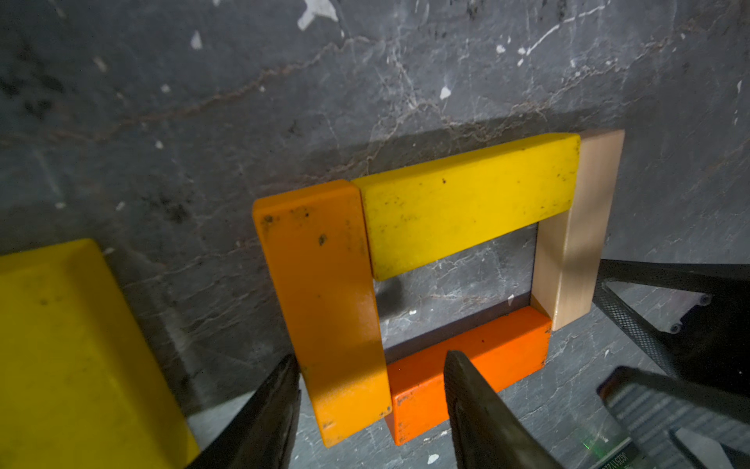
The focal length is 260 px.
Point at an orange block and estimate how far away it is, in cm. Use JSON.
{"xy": [311, 220], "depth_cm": 6.9}
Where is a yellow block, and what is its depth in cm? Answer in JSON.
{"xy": [446, 204], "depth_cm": 8.5}
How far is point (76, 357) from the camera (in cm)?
5.7
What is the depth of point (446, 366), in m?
0.096
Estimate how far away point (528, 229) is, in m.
0.126
